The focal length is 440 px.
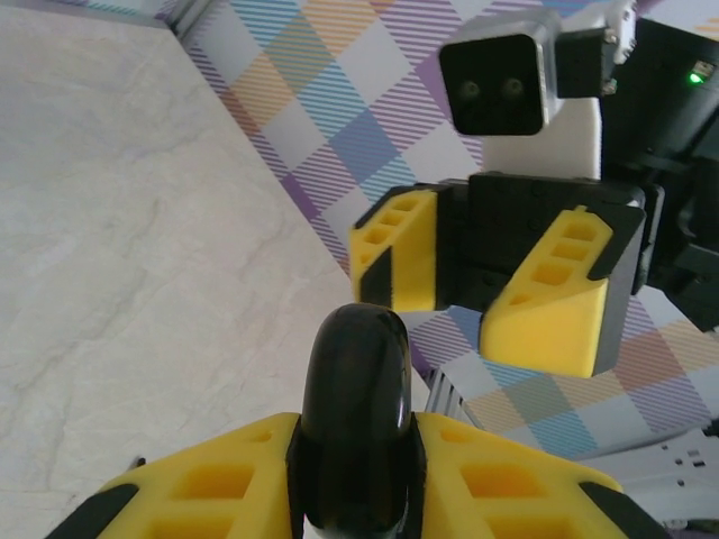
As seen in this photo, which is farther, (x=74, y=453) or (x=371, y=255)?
(x=74, y=453)

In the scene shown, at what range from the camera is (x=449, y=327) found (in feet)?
2.538

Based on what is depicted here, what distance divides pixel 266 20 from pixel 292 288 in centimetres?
42.8

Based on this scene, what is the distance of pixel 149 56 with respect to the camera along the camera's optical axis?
1.953 ft

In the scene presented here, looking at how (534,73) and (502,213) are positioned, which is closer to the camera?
(534,73)

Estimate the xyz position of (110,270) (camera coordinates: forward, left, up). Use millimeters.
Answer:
(401, 222, 1)

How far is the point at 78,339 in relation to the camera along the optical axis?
35.0 centimetres

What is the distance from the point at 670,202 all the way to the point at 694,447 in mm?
275

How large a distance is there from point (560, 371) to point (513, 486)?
81 millimetres

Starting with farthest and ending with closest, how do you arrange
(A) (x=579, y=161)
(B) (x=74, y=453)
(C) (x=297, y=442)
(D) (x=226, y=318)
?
(D) (x=226, y=318) → (B) (x=74, y=453) → (A) (x=579, y=161) → (C) (x=297, y=442)

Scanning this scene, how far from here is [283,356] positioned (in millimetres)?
518

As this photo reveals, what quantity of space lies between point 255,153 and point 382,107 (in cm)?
20.9

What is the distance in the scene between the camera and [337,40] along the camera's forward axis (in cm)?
66.3

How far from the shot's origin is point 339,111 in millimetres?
702

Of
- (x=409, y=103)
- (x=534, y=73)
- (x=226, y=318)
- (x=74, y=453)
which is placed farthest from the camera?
(x=409, y=103)

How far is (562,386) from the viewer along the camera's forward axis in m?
0.748

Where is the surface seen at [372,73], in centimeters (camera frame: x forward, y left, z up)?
(66.4, -2.9, 29.8)

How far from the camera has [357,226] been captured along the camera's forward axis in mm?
189

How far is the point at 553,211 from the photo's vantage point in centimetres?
18.2

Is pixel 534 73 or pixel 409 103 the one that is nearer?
pixel 534 73

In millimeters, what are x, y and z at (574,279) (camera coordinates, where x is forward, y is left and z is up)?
(132, -67, -2)

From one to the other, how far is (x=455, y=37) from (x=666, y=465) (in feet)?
1.382

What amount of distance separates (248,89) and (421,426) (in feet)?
2.497
